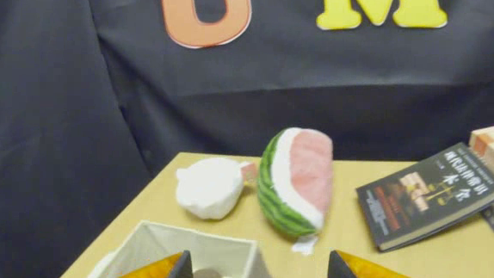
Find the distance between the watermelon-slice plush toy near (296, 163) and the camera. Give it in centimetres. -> 50.7
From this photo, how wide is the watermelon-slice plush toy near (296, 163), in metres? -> 0.137
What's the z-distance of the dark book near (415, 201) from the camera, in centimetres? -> 44.2
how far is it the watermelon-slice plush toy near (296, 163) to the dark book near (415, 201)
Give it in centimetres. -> 24.0
